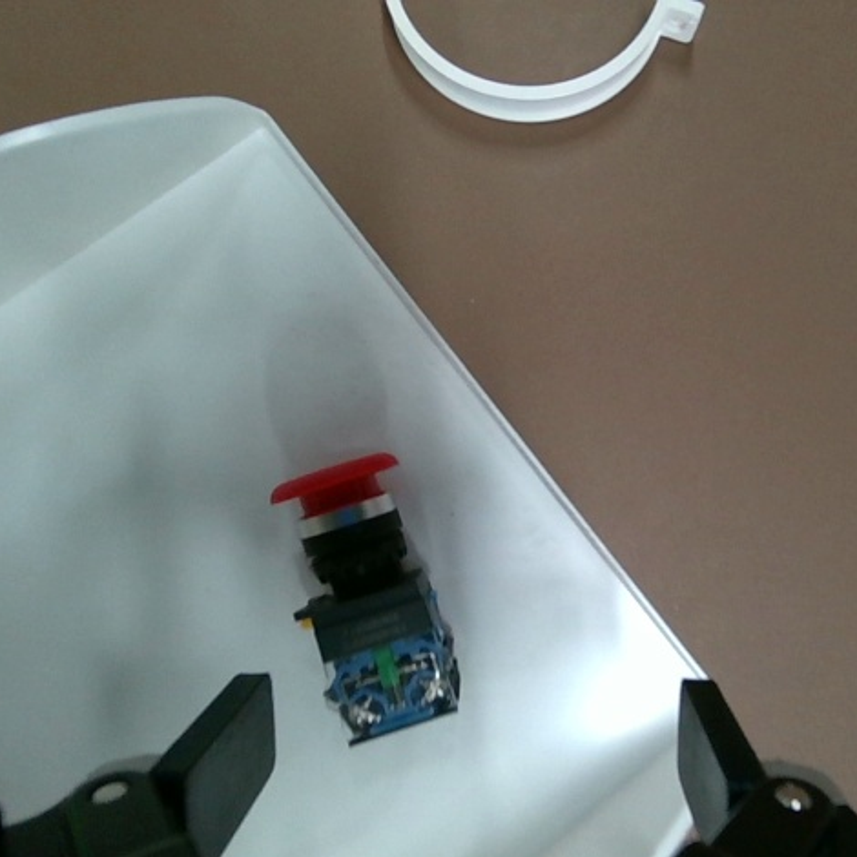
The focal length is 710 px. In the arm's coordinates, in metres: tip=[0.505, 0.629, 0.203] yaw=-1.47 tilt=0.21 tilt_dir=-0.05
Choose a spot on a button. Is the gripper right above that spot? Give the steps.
Button: at (367, 600)
Where the gripper would land: (488, 641)
Error right in the image ≈ -0.034 m
Error up in the image ≈ 0.019 m
Image right, in the arm's axes = (cos(yaw), sin(yaw)) = (cos(-1.47), sin(-1.47)) = (0.101, -0.995)
Image up, in the arm's axes = (-sin(yaw), cos(yaw)) = (0.995, 0.101)
Move = error right · image right + error up · image up = -0.034 · (0.101, -0.995) + 0.019 · (0.995, 0.101) = (0.015, 0.036) m
New position = tip + move = (0.505, 0.629) + (0.015, 0.036) = (0.520, 0.665) m
Distance to move = √(0.015² + 0.036²) = 0.039 m
Lined up (within 0.02 m)? 0.039 ≥ 0.02, so no
